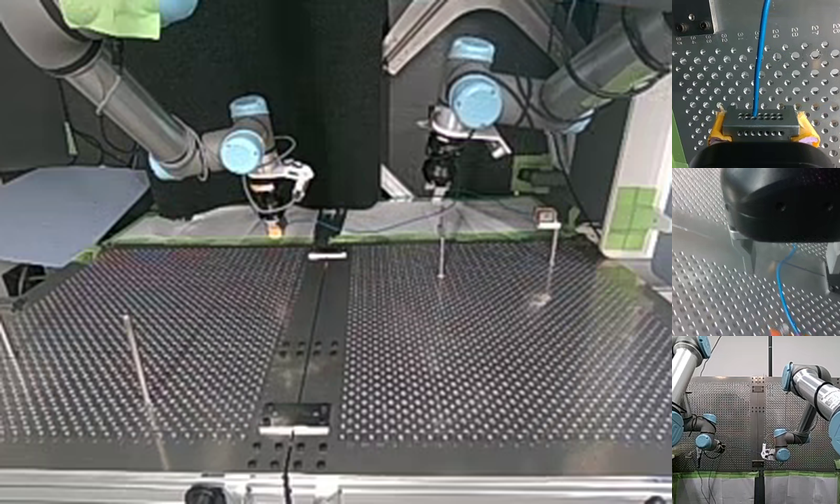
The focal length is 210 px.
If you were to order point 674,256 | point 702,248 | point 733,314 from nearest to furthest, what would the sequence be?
point 733,314 < point 674,256 < point 702,248

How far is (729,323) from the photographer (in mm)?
326

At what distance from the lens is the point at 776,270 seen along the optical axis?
44.3 cm

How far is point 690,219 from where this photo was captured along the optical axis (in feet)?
1.626

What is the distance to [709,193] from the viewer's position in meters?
0.607

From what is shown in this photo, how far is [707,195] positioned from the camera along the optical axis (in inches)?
23.49

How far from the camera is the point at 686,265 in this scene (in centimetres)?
39.1

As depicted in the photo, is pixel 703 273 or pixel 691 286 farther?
pixel 703 273

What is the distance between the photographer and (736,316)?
0.337m

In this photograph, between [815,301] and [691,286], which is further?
[815,301]

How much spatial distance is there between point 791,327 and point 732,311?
0.331 ft

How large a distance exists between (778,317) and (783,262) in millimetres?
146

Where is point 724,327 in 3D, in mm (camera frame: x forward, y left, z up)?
(319, 47, -112)

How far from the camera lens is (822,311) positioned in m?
0.389

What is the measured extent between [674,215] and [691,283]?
19.3 cm

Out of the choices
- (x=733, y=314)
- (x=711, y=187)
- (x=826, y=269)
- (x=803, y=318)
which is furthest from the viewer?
(x=711, y=187)

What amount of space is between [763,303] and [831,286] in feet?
0.539

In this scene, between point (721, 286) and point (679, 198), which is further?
point (679, 198)

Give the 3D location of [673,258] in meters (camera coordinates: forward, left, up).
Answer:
(0.396, 0.146, -0.012)

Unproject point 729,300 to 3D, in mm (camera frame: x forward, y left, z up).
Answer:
(361, 44, -81)

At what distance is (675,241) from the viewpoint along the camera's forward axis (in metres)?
0.429

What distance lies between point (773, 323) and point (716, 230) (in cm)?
25.1

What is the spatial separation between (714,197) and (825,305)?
1.336ft
